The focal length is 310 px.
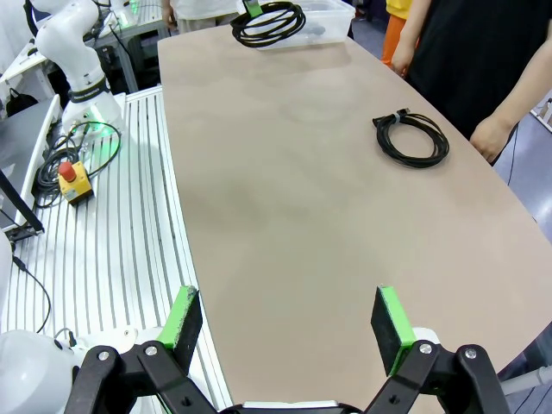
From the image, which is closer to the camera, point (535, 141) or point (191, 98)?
point (191, 98)

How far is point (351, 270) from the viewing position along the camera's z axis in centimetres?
41.0

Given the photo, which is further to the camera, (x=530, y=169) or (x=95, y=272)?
(x=530, y=169)

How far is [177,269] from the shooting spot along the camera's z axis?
568mm

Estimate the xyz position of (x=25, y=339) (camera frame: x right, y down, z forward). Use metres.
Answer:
(-0.283, 0.140, 0.244)

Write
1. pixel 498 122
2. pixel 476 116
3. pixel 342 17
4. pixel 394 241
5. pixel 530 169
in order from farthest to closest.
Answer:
pixel 530 169, pixel 342 17, pixel 476 116, pixel 498 122, pixel 394 241

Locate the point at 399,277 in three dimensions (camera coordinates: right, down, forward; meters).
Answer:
(0.169, 0.087, 0.401)

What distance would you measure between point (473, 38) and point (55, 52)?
1.031 m

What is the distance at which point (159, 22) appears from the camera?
1.576 meters

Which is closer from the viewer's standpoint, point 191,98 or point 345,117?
point 345,117

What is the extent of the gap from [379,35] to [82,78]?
3.258m

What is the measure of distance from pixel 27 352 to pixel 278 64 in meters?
0.797

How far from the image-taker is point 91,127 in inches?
31.24

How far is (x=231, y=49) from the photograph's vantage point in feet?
2.669

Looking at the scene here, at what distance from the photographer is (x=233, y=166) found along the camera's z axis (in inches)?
20.72

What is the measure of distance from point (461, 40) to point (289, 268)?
0.680 metres

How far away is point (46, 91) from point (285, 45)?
5.967ft

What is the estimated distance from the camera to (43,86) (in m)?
1.549

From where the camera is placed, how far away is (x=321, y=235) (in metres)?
0.444

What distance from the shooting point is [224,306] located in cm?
38.2

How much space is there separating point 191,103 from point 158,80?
1840mm

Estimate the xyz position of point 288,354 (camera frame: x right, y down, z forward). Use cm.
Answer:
(1.3, 16.8, 34.5)

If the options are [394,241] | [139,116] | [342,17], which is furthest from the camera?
[139,116]
